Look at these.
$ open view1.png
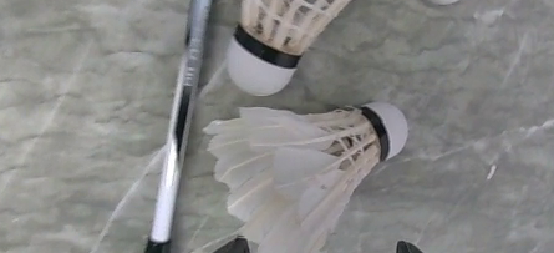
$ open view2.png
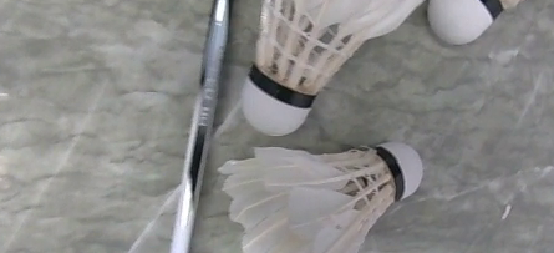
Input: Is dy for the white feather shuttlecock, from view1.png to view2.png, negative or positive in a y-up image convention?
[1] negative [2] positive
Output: 1
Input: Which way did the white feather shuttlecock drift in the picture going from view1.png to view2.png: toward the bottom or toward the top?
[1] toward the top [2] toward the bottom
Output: 2
